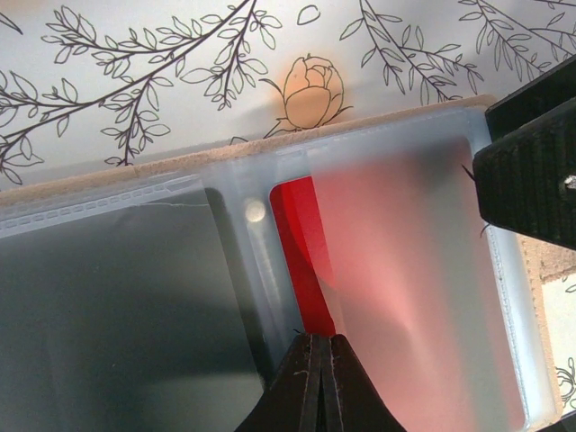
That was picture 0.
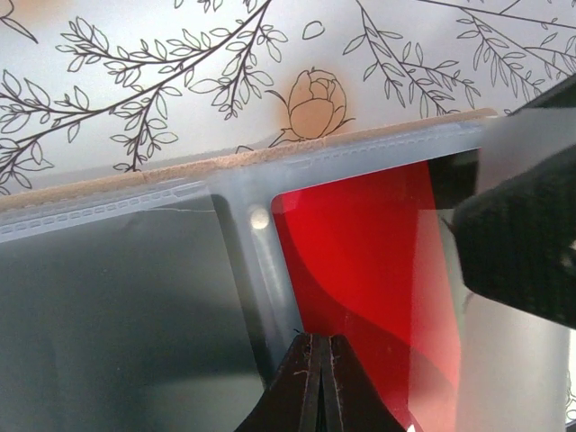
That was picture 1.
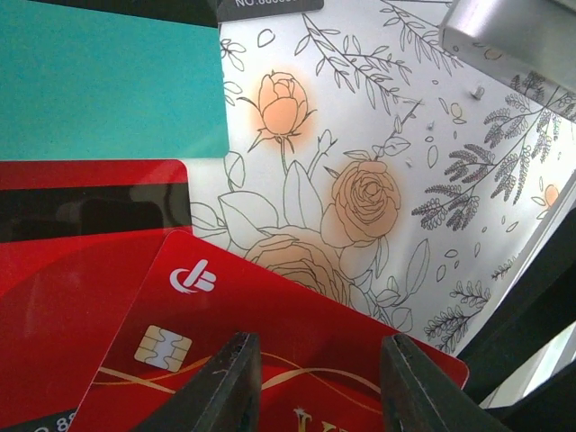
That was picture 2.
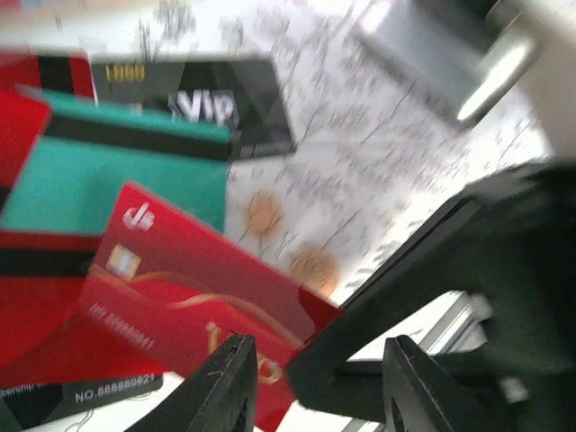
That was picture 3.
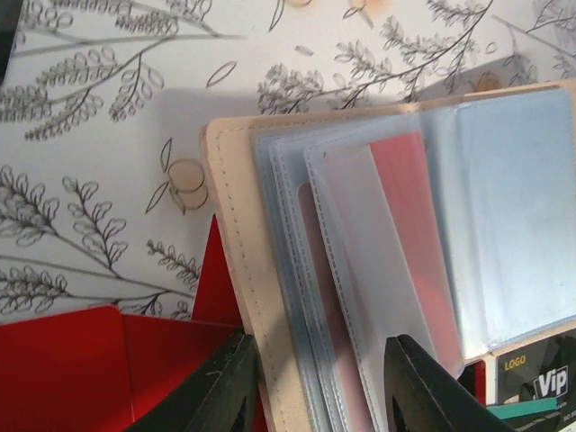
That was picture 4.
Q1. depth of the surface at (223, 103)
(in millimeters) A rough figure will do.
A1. roughly 110 mm

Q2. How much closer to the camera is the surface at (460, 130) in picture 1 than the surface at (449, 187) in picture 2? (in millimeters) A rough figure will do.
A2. 33 mm

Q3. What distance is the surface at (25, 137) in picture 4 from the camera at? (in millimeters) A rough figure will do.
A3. roughly 91 mm

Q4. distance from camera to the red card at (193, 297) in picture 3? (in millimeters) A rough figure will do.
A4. roughly 130 mm

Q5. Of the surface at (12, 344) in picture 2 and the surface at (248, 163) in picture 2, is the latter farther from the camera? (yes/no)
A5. yes

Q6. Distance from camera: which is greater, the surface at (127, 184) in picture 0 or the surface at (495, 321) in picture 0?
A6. the surface at (495, 321) in picture 0

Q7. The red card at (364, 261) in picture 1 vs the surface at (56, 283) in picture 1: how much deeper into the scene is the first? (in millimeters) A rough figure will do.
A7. roughly 24 mm

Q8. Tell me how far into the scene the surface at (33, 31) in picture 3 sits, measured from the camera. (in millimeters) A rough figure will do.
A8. roughly 158 mm

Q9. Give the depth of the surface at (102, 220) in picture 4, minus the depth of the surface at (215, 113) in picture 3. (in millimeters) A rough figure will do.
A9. -88 mm

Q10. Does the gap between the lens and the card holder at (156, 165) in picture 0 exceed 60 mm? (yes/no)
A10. yes

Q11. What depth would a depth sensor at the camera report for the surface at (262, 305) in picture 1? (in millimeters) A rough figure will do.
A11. roughly 88 mm

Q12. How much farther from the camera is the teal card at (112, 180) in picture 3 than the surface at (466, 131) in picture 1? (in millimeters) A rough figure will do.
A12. 54 mm

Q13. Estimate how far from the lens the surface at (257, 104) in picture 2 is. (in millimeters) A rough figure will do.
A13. roughly 111 mm

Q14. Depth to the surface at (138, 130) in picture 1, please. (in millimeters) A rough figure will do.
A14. roughly 90 mm

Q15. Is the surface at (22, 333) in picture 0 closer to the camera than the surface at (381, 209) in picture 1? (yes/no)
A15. yes

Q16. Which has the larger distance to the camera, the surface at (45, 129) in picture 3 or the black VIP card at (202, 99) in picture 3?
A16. the black VIP card at (202, 99) in picture 3

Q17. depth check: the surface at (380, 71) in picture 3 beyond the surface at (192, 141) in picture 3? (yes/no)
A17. yes

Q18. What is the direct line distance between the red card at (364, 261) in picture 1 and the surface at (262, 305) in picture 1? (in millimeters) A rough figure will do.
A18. roughly 28 mm

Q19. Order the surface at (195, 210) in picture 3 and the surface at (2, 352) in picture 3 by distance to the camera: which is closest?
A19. the surface at (2, 352) in picture 3

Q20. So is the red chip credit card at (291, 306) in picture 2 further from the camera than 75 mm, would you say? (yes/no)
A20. yes

